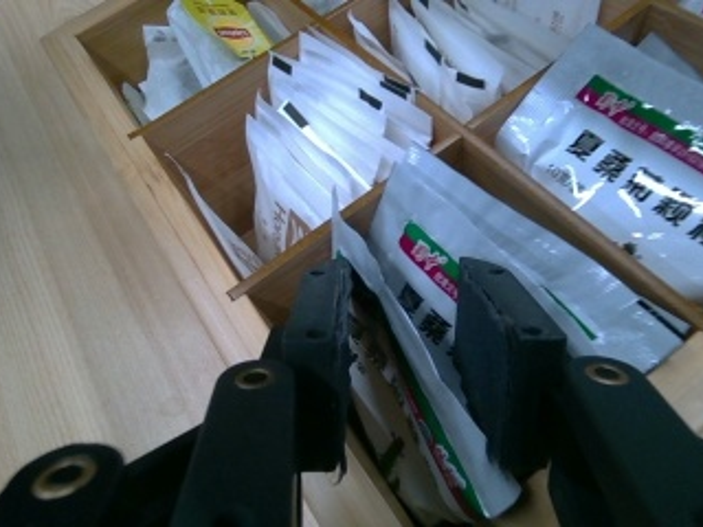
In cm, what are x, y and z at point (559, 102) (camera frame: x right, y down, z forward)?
(5.4, -4.2, 12.2)

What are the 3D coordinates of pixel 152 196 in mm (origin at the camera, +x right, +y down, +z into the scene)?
(-54, -18, 131)

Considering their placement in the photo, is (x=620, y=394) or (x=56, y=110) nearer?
(x=620, y=394)

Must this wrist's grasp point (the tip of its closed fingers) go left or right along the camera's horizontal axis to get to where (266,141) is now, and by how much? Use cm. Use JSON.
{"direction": "left", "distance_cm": 3.6}

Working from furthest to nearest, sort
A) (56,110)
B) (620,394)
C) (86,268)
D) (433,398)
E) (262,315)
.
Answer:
(56,110), (86,268), (262,315), (433,398), (620,394)

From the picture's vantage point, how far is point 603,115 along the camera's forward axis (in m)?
0.117

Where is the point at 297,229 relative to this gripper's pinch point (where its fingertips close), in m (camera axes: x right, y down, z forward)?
(-0.027, -0.016, 0.024)

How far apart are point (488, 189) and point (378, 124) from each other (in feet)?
0.111

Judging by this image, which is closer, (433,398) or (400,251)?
(433,398)

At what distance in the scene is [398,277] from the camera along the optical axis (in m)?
0.115

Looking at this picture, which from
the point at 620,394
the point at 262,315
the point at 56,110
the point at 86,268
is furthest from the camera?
the point at 56,110

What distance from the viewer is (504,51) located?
137mm

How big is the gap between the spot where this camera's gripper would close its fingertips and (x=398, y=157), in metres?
0.035

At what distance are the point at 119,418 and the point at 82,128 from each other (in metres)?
0.172

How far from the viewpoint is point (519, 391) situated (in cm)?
6.8

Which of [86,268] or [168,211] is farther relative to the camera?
[86,268]

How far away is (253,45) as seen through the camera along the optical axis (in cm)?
17.6

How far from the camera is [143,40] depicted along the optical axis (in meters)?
0.187

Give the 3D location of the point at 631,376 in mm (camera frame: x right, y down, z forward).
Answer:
(38, 15, 64)

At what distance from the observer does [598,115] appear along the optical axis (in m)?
0.118

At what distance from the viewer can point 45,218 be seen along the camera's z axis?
240 mm

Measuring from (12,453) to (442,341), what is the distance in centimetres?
17.7

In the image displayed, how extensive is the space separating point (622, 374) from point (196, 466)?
0.056m

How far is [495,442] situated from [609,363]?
0.069 feet

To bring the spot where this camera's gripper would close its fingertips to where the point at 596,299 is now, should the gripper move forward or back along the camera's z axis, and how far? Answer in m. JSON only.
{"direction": "back", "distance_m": 0.019}

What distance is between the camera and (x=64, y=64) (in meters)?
0.171
